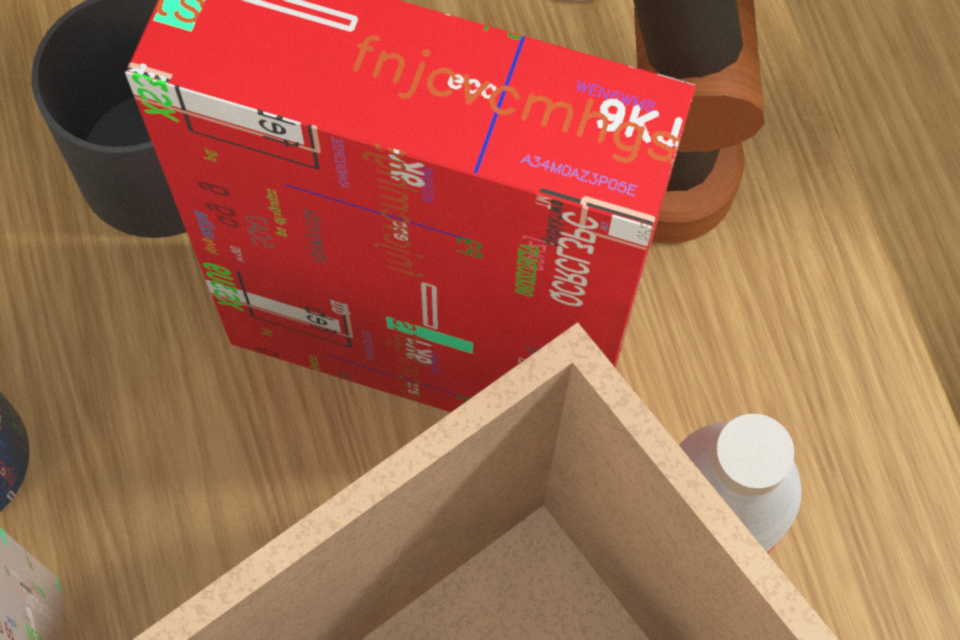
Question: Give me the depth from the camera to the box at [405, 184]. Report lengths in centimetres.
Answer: Around 58.5 centimeters.

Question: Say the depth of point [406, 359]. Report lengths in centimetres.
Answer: Around 77.0 centimeters.

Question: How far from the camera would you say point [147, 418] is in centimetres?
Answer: Around 82.4 centimeters.

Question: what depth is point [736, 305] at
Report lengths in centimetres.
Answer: Around 85.0 centimeters.

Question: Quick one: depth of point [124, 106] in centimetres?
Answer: Around 88.1 centimeters.

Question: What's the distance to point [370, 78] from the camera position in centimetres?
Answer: Around 57.2 centimeters.

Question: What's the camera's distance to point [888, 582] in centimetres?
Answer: Around 80.0 centimeters.

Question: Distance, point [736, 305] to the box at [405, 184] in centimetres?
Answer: Around 31.2 centimeters.

